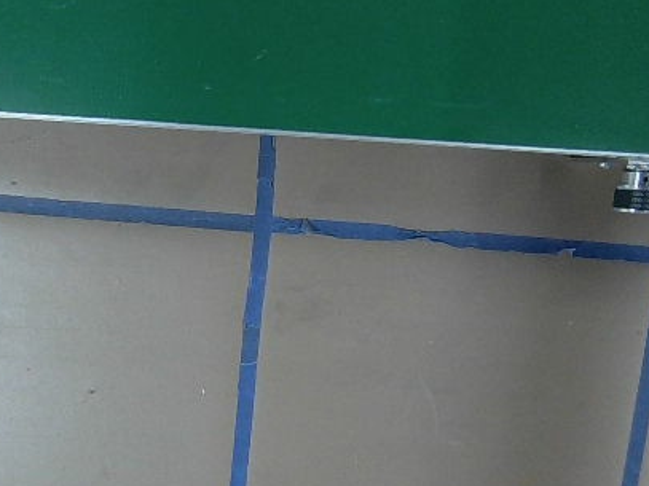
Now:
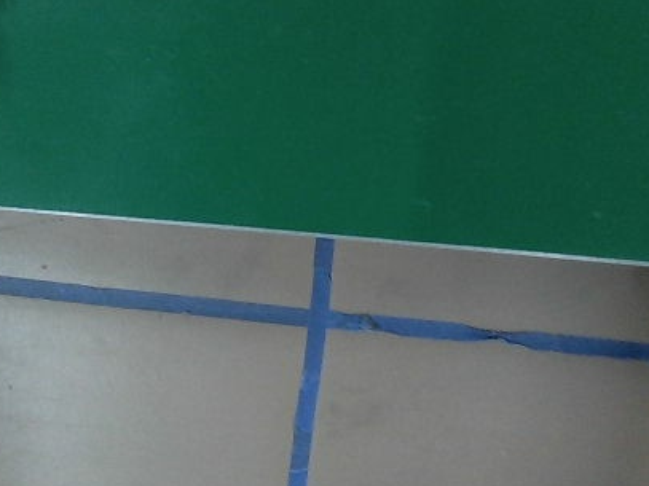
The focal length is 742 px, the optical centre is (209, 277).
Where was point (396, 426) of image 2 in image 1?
[334, 320]
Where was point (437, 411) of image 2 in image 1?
[371, 306]
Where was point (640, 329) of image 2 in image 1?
[547, 225]
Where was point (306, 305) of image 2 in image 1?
[252, 211]
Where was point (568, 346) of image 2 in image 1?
[485, 243]
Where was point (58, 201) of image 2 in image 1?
[23, 103]
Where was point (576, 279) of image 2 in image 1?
[489, 182]
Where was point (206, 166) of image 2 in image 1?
[153, 69]
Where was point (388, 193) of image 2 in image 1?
[313, 90]
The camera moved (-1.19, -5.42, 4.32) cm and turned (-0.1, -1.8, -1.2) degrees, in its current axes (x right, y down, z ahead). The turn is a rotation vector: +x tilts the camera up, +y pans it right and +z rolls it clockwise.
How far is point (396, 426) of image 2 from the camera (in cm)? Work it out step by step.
Same point in image 1: (334, 320)
Lens distortion: small
Corrected for the turn = (334, 320) rotated by (0.1, 1.8, 1.2) degrees = (357, 322)
Disparity in y = 322 - 426 = -104 px
Pixels from centre = 322 - 277 = 45 px
Depth = (focal length * move down - pixels from centre * move ahead) / disparity = (742 * (-5.42) - 45 * 4.32) / (-104) = (-4021.64 - 194.4) / (-104) = -4216.04 / (-104) = 40.5 cm
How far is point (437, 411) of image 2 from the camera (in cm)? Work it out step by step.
Same point in image 1: (371, 306)
Lens distortion: small
Corrected for the turn = (371, 306) rotated by (0.1, 1.8, 1.2) degrees = (395, 309)
Disparity in y = 309 - 411 = -102 px
Pixels from centre = 309 - 277 = 32 px
Depth = (focal length * move down - pixels from centre * move ahead) / disparity = (742 * (-5.42) - 32 * 4.32) / (-102) = (-4021.64 - 138.24) / (-102) = -4159.88 / (-102) = 40.8 cm
